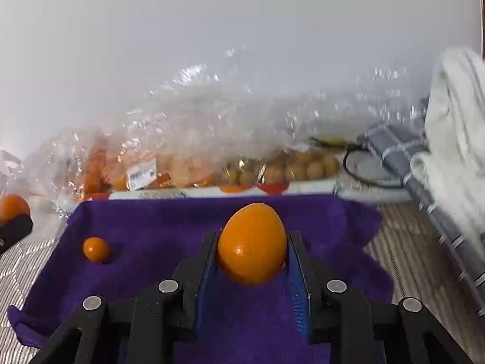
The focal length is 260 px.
Compared with the egg-shaped kumquat at pixel (252, 243), the small kumquat at pixel (95, 250) sits to the left in the photo.
The horizontal direction the egg-shaped kumquat at pixel (252, 243) must move in the image to reach the purple cloth at pixel (173, 223) is left.
In terms of distance from the viewer, the egg-shaped kumquat at pixel (252, 243) is, compared with the small kumquat at pixel (95, 250), closer.
Pushing the purple cloth at pixel (173, 223) to the egg-shaped kumquat at pixel (252, 243) moves it, in depth from the camera, closer
